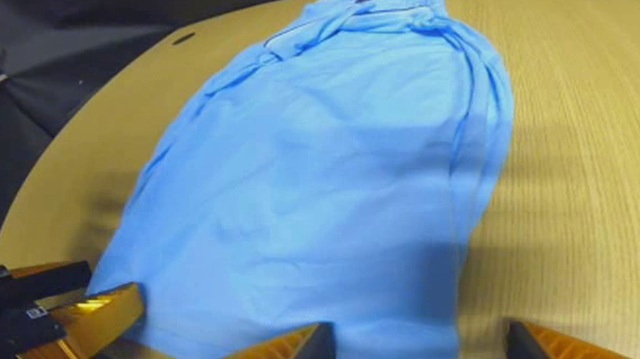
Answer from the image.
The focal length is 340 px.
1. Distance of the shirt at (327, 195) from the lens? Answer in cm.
Approximately 20.6 centimeters.
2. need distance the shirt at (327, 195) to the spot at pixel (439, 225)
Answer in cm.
Approximately 7.2 centimeters.
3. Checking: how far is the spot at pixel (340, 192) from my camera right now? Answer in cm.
Approximately 20.4 centimeters.
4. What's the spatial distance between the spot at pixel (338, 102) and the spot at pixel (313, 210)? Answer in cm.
Approximately 11.2 centimeters.
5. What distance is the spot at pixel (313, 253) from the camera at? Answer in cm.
Approximately 18.6 centimeters.
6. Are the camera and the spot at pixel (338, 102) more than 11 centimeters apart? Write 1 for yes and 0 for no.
1
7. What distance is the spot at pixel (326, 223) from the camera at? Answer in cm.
Approximately 19.4 centimeters.
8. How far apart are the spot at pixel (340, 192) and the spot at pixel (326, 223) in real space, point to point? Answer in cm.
Approximately 2.4 centimeters.
